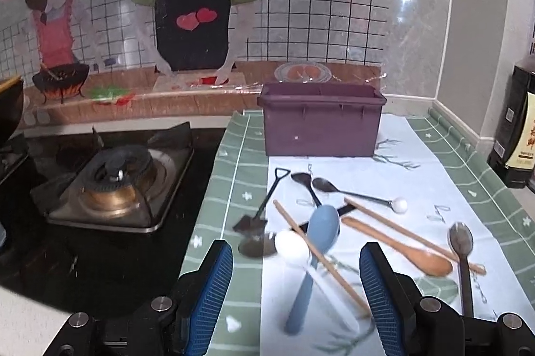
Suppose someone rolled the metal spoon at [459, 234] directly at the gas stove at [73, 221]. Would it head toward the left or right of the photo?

left

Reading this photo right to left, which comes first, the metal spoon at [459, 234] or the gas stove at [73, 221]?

the metal spoon

